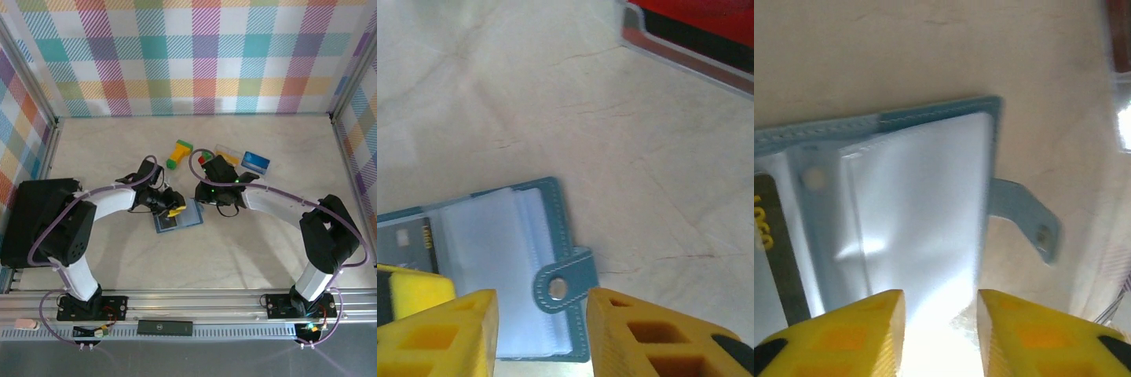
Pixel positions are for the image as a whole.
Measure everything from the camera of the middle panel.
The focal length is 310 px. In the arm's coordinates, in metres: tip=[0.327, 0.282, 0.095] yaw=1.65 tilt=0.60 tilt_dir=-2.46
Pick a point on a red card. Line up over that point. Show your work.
Red card: at (718, 27)
Where the gripper would land: (594, 257)
Offset right in the picture ≈ 0.058 m
Offset up in the picture ≈ 0.101 m
Picture right, in the arm's axes = (cos(yaw), sin(yaw)) = (cos(1.65), sin(1.65)) = (-0.079, 0.997)
Picture up, in the arm's axes = (-sin(yaw), cos(yaw)) = (-0.997, -0.079)
Move = offset right · picture right + offset up · picture up = 0.058 · (-0.079, 0.997) + 0.101 · (-0.997, -0.079) = (-0.105, 0.050) m
New position = tip + move = (0.327, 0.282) + (-0.105, 0.050) = (0.222, 0.332) m
Distance to move = √((-0.105)² + 0.050²) = 0.116 m
Lined up to begin with (within 0.02 m)? 0.116 ≥ 0.02, so no
